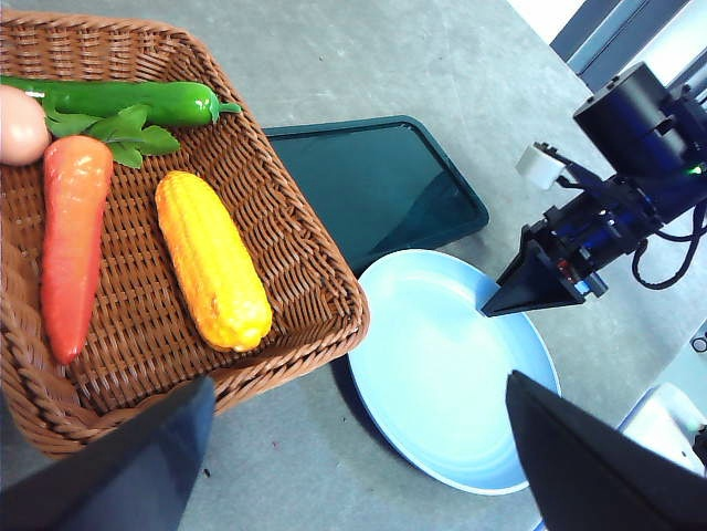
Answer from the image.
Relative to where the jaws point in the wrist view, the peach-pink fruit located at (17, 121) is 4.7cm up.
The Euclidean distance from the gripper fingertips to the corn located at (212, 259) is 20.6cm.
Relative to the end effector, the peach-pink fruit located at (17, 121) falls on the left.
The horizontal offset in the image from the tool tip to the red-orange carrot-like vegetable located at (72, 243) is 16.4cm left.
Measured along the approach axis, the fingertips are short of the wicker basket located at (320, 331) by 18.0cm.
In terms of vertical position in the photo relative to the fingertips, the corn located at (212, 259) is further up.
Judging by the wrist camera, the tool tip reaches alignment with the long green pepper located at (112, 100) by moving up.
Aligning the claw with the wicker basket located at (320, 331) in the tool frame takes 2.7cm left and 8.0cm down.
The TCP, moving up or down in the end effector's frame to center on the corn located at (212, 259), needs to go 3.2cm down.
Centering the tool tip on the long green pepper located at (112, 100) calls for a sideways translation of 17.1cm left.
